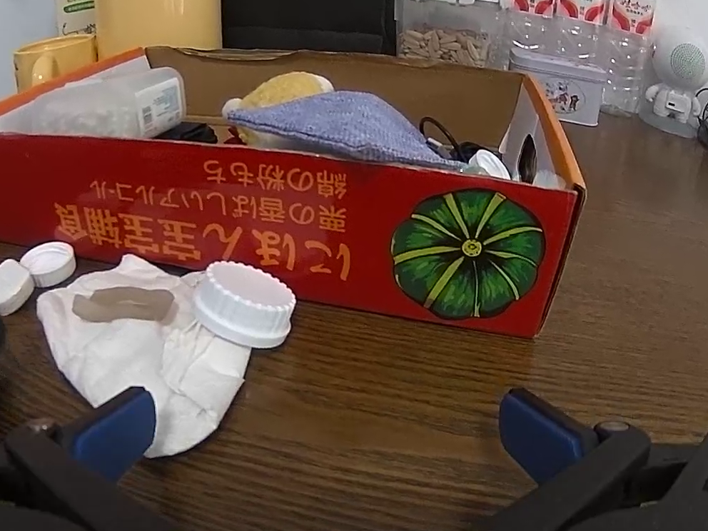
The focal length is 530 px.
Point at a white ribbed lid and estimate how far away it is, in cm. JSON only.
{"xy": [243, 304], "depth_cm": 19.4}
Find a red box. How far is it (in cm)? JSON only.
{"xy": [413, 243], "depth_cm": 20.3}
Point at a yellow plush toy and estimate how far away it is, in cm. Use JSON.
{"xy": [294, 85], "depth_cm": 28.8}
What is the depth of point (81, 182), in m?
0.23
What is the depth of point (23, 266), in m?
0.23
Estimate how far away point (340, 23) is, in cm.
54.9
